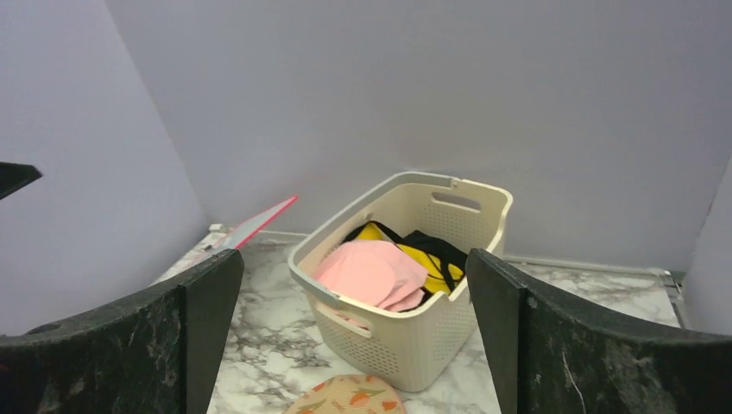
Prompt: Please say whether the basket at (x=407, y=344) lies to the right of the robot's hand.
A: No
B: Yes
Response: B

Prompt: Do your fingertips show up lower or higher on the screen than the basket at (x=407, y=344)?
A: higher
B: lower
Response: A

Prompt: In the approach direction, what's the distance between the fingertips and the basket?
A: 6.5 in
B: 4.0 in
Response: B

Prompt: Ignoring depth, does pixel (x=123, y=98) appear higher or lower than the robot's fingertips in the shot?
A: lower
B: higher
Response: B

